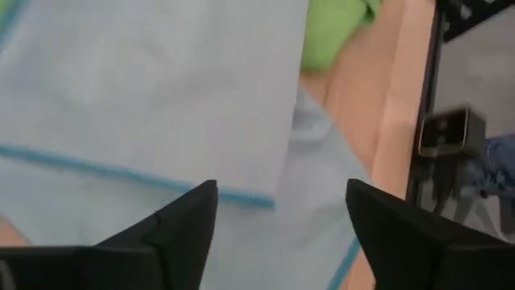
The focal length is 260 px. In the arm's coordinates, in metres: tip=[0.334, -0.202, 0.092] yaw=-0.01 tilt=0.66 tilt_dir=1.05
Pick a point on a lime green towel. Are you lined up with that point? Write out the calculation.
Lime green towel: pixel (336, 16)
Where the gripper would land if lowered vertically: (234, 198)
Error right in the picture ~ 0.093 m
Error up in the picture ~ 0.166 m
Picture right, in the arm's axes = (cos(yaw), sin(yaw)) = (cos(-0.01), sin(-0.01)) = (1.000, -0.010)
Picture up, in the arm's axes = (-sin(yaw), cos(yaw)) = (0.010, 1.000)
Move = error right * picture right + error up * picture up = 0.093 * (1.000, -0.010) + 0.166 * (0.010, 1.000) = (0.095, 0.165) m
Target = tip + move = (0.334, -0.202) + (0.095, 0.165) = (0.429, -0.037) m
Length of the move = sqrt(0.095**2 + 0.165**2) = 0.190 m
Lined up (within 0.02 m)? 0.190 >= 0.02, so no
